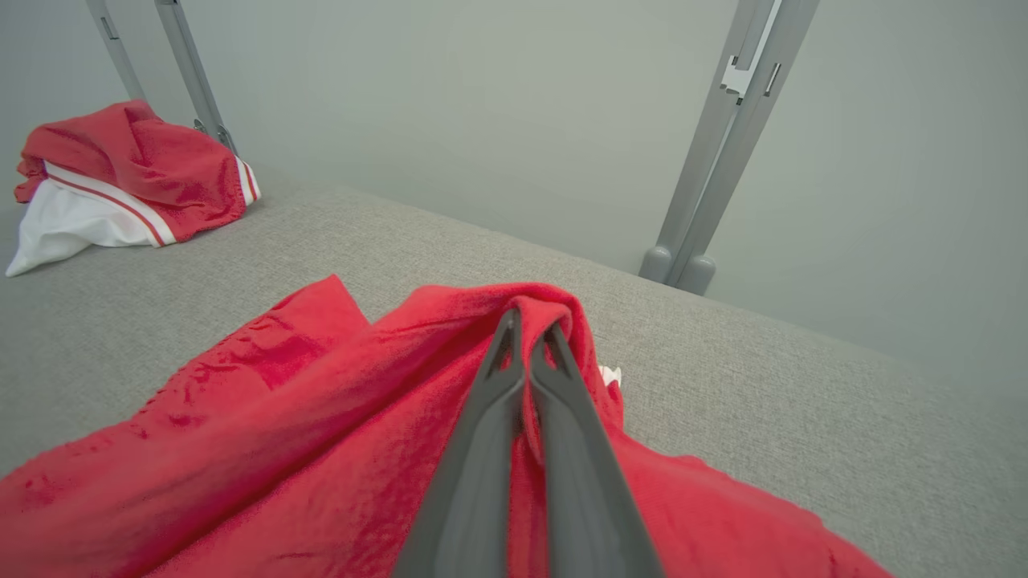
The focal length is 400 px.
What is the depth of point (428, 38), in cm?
57.3
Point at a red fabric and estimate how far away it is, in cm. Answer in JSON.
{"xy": [116, 145], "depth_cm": 29.7}
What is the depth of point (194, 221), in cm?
32.2
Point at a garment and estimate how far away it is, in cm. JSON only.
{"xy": [137, 181], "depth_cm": 30.8}
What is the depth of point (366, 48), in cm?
62.0
